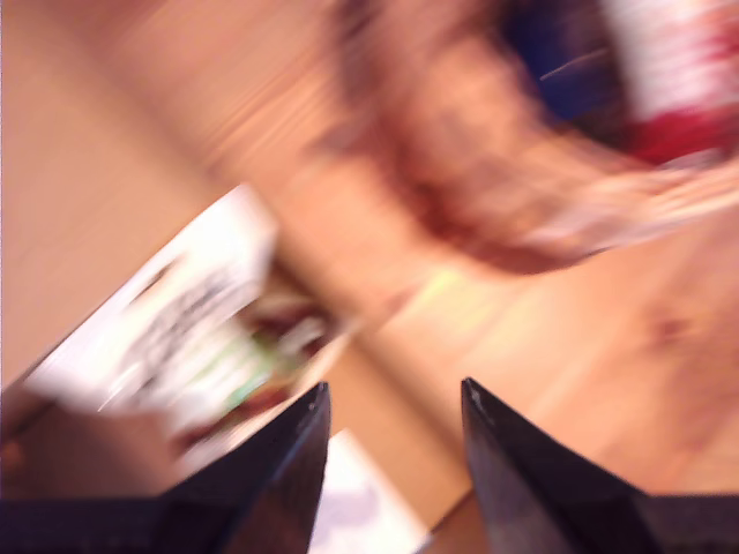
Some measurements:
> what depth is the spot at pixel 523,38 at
roughly 20.5 centimeters
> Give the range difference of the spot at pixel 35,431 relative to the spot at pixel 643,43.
roughly 9.1 centimeters
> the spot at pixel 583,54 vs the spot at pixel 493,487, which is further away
the spot at pixel 583,54
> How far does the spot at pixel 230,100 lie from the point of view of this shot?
roughly 31.1 centimeters
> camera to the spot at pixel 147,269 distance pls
roughly 23.1 centimeters
